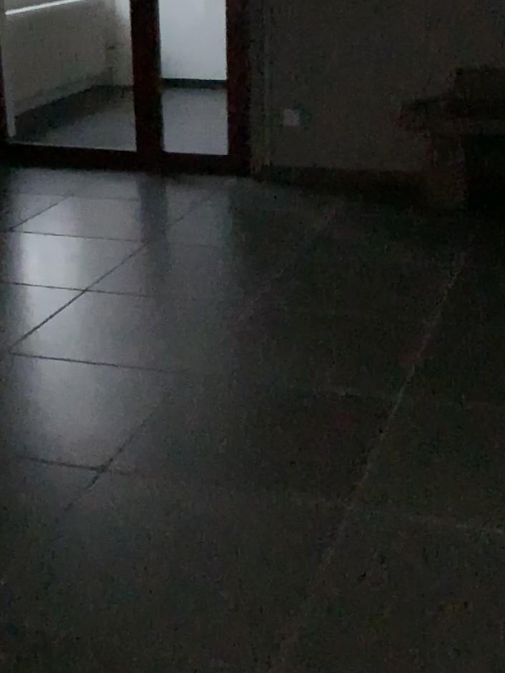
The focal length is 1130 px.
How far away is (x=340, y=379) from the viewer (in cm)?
361

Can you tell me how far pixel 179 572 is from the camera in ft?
8.58

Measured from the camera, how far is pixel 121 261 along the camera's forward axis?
4752 millimetres

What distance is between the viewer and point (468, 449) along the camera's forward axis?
3158mm

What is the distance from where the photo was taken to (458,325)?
4.01 m

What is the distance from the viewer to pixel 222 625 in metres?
2.43

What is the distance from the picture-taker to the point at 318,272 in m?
4.59

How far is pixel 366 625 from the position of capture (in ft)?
7.96

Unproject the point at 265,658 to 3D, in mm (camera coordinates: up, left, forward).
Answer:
(-649, -25, 2324)

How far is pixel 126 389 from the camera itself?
11.7 feet
